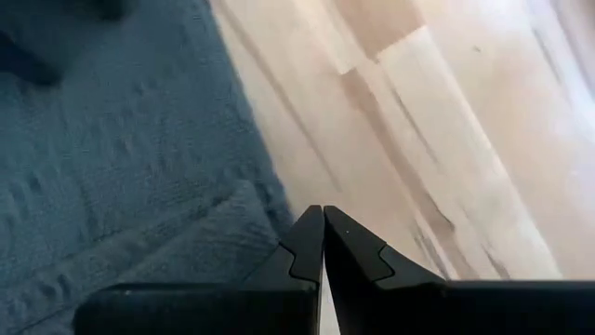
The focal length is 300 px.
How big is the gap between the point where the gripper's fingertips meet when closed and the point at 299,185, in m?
0.016

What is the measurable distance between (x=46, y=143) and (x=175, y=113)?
48mm

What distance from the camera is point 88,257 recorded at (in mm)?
108

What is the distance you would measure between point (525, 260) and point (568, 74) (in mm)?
79

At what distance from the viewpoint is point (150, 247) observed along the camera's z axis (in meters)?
0.109

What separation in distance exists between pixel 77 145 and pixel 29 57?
0.032 metres

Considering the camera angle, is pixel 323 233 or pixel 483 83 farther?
pixel 483 83

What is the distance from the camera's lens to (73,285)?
108mm

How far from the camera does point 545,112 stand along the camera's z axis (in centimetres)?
12.2

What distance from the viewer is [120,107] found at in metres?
0.110

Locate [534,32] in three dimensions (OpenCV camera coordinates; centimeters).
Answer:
(9.6, -5.5, 12.1)

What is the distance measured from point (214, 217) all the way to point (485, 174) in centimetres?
10.8

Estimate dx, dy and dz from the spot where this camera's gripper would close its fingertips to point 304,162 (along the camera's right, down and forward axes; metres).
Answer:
(-0.008, -0.021, 0.003)

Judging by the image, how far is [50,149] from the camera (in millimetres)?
109

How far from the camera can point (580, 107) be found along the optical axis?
124 mm

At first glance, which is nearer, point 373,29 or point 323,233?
point 323,233

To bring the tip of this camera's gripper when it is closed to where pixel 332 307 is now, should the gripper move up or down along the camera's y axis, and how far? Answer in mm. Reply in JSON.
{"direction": "down", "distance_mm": 35}

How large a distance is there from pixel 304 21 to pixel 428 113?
0.191ft

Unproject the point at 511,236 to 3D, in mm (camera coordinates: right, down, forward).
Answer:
(88, 28, 123)

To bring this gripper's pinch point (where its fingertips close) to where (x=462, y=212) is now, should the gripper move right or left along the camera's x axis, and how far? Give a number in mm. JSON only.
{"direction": "right", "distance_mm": 56}

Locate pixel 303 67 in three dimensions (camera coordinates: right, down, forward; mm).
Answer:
(2, -37, 110)

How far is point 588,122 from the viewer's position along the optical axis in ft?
0.409

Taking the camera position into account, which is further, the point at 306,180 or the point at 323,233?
the point at 306,180

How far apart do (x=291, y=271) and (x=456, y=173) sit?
89 millimetres

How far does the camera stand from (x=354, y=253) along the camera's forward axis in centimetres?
6.9
